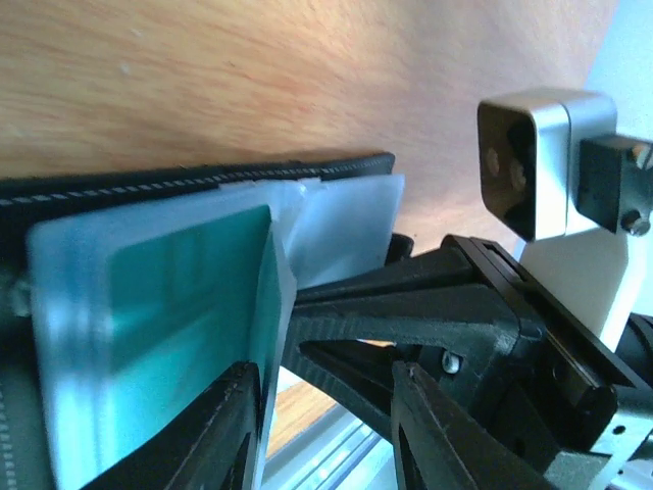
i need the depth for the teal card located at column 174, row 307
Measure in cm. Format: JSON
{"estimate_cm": 10.1}
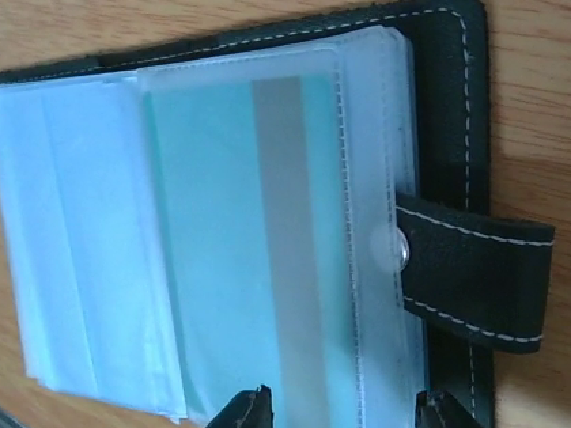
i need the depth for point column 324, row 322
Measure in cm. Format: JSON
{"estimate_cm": 11.2}
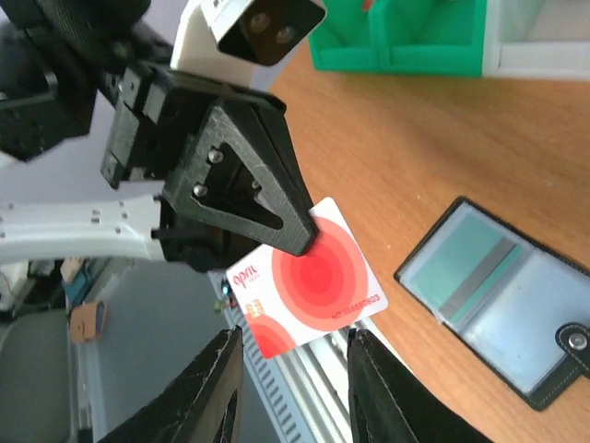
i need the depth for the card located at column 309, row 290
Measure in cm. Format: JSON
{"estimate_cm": 17.2}
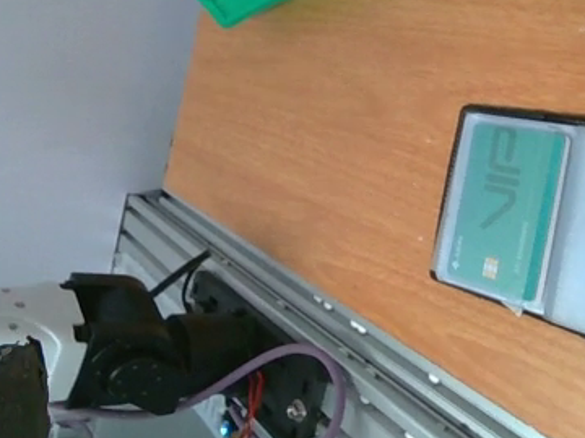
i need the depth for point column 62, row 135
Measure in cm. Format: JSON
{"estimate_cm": 70.5}
